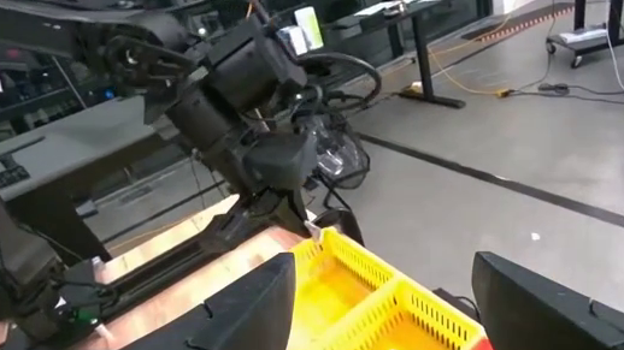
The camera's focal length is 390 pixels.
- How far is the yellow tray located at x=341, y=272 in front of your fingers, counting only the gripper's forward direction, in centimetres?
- 36.8cm.
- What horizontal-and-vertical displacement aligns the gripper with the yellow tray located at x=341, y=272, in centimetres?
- 2.9cm to the left, 22.4cm down.
